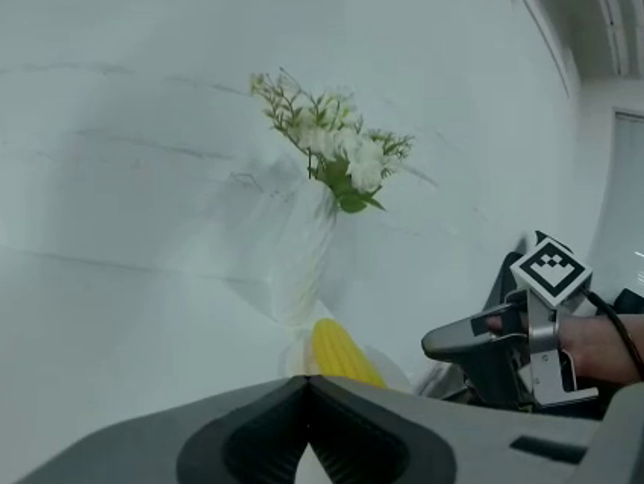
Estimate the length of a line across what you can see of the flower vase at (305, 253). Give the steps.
True span ≈ 7.1 cm
Edge pixels: (277, 247), (326, 258)
Span in the image = √((326 − 277)² + (258 − 247)²) = 50 px
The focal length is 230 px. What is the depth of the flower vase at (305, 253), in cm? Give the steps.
Distance = focal length × true span / span in the image = 230 × 7.1 / 50 = 32.7 cm
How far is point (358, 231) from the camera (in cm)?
50.5
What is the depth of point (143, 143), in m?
0.294
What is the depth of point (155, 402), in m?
0.158
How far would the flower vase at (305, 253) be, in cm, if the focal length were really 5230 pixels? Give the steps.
Distance = focal length × true span / span in the image = 5230 × 7.1 / 50 = 742.7 cm
